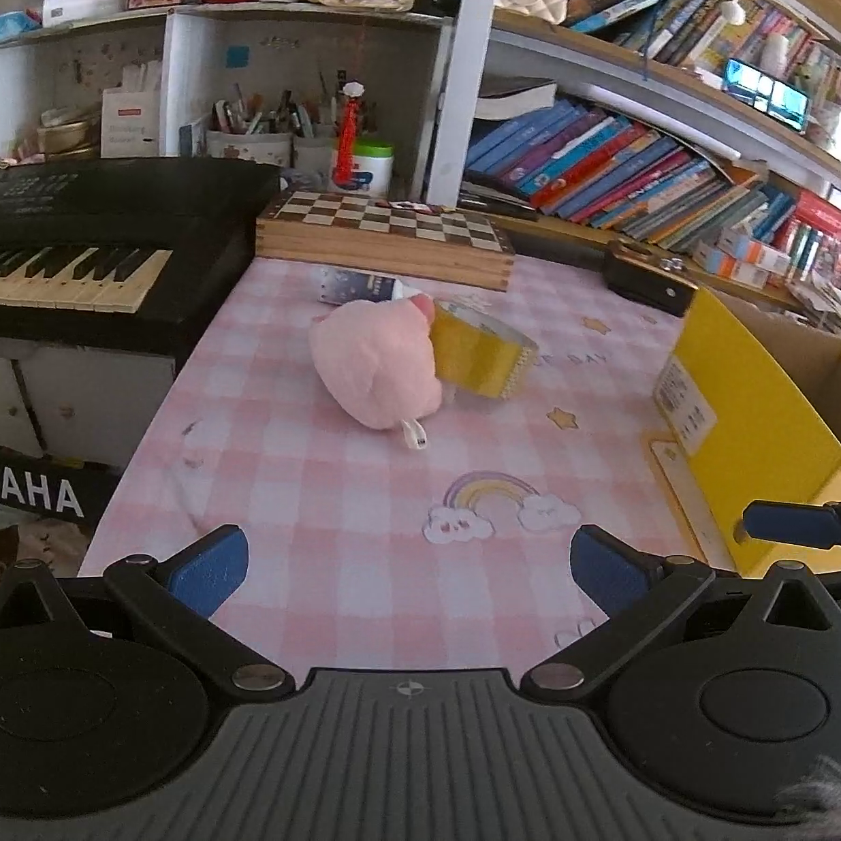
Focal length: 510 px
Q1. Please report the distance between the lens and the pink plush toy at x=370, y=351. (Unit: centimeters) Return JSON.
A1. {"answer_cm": 29.5}

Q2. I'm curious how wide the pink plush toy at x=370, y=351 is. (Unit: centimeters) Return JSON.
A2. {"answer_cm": 7.4}

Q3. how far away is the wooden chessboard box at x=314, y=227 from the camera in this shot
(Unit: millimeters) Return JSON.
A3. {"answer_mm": 506}

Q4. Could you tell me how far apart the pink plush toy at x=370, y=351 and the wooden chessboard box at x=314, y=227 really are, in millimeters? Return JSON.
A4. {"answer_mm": 274}

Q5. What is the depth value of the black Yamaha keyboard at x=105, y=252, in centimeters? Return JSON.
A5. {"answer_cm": 45.5}

